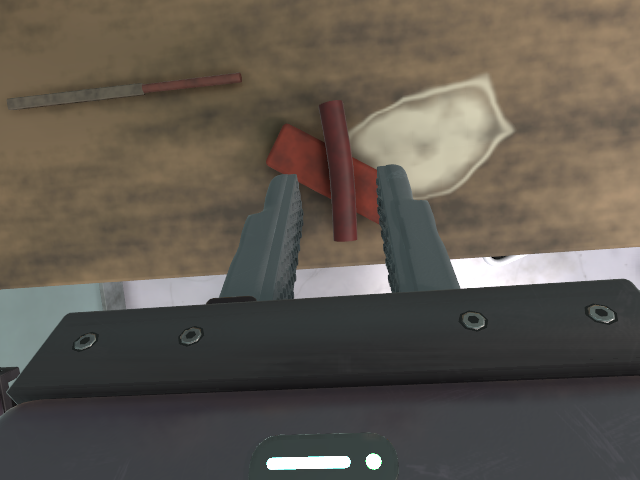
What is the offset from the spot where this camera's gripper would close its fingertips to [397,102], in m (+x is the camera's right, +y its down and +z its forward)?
(0.041, -0.066, 0.088)

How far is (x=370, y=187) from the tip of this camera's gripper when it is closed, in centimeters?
8.0

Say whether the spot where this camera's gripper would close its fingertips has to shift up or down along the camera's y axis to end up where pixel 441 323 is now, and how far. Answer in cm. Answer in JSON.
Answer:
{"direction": "down", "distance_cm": 3.4}

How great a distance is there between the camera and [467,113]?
24.8cm

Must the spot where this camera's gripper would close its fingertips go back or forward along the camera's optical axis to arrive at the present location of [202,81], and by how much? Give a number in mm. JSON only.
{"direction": "forward", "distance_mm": 91}

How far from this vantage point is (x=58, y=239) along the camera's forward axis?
28.1 cm

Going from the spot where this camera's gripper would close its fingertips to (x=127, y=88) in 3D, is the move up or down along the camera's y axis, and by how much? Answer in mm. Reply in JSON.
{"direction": "up", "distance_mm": 78}

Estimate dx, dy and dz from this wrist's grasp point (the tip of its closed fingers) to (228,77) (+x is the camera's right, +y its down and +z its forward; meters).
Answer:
(-0.064, -0.082, 0.089)

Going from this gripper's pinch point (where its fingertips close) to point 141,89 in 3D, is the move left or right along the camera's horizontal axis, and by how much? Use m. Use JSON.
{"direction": "left", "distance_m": 0.122}

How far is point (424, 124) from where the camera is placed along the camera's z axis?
0.250m

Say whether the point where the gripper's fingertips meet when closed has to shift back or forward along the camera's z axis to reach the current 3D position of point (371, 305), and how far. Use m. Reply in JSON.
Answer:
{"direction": "back", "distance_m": 0.087}

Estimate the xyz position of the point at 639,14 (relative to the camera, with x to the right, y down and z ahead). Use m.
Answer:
(0.184, -0.130, 0.233)

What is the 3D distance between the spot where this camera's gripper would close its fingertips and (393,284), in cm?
6.5

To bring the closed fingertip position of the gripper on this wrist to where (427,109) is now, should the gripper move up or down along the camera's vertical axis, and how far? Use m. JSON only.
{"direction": "up", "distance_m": 0.061}

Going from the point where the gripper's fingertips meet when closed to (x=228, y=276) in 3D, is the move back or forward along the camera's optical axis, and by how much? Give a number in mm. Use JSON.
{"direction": "back", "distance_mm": 54}

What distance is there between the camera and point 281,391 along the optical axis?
6.3cm

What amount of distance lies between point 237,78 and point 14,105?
153 millimetres

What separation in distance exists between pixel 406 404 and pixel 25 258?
31.6cm

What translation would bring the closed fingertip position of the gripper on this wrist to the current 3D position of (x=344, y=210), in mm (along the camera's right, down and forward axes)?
(6, 3, 65)
